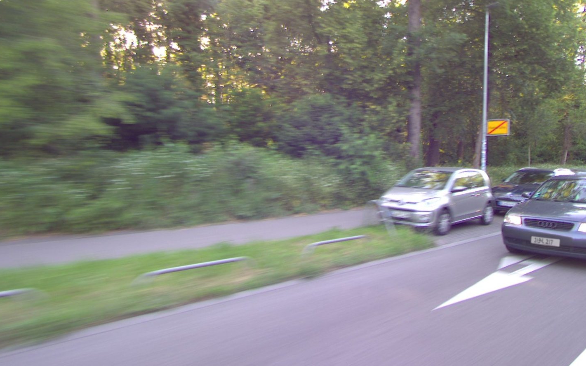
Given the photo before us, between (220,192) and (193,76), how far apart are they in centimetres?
1622

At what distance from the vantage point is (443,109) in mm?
21135

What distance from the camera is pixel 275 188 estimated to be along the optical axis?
1109 centimetres

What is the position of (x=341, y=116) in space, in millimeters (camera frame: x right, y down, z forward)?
(1747, -2297, 14598)

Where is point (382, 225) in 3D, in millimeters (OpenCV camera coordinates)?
(1949, 891, 8930)

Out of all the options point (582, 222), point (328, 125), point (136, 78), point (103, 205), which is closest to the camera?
point (582, 222)

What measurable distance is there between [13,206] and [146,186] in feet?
7.74

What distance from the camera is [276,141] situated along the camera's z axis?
1457 centimetres

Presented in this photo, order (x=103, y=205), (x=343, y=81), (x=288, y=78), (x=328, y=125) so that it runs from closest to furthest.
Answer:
(x=103, y=205)
(x=328, y=125)
(x=343, y=81)
(x=288, y=78)

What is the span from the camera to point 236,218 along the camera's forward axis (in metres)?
10.0

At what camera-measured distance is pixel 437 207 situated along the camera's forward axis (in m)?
8.82

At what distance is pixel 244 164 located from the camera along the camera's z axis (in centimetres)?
1170

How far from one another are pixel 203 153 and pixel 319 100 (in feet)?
18.0

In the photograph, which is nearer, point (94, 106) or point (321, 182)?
point (94, 106)

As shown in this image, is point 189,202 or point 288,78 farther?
point 288,78

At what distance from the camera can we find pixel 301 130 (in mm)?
15300

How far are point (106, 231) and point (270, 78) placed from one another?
56.7 feet

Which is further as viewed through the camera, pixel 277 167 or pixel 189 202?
pixel 277 167

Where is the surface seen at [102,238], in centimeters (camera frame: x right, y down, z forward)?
(-347, 96, 763)

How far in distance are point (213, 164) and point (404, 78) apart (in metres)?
11.6

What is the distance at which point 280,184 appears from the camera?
439 inches

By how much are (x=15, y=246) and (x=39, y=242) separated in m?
0.36

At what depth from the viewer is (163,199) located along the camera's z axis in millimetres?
9359
